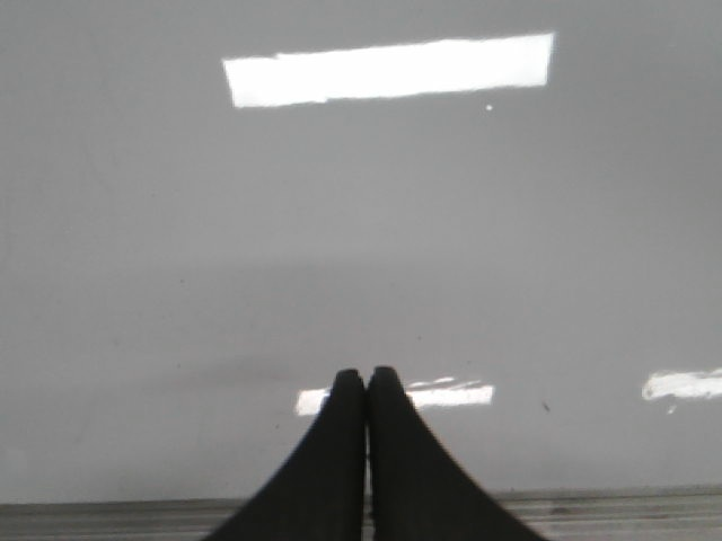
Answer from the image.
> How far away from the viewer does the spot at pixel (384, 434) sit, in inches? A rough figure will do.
3
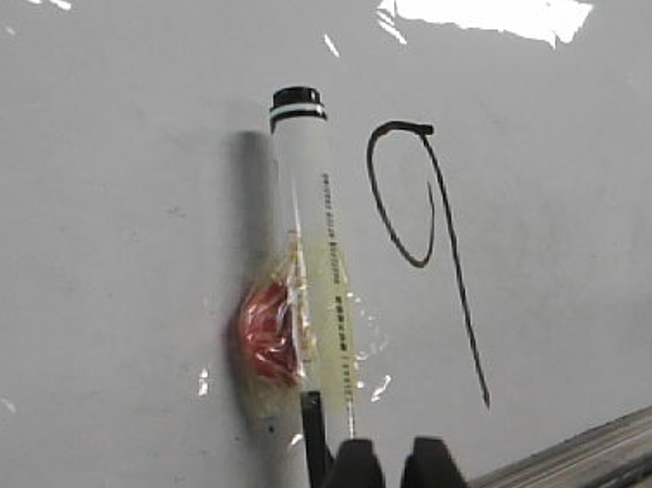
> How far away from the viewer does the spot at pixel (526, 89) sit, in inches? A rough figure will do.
14
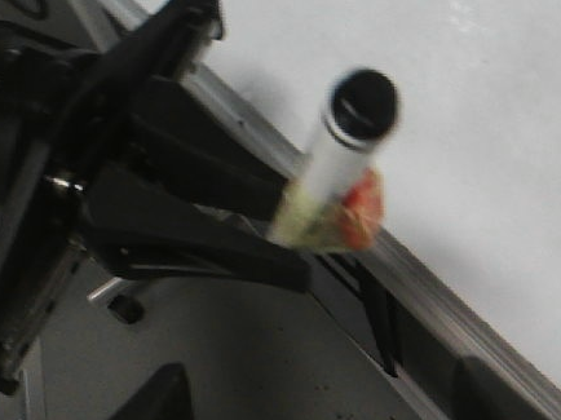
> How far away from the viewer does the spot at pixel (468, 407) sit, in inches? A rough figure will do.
4
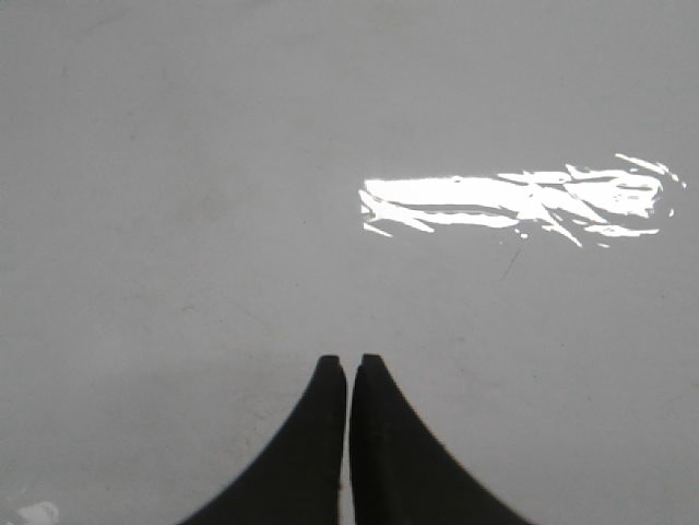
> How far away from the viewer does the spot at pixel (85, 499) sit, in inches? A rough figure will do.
8
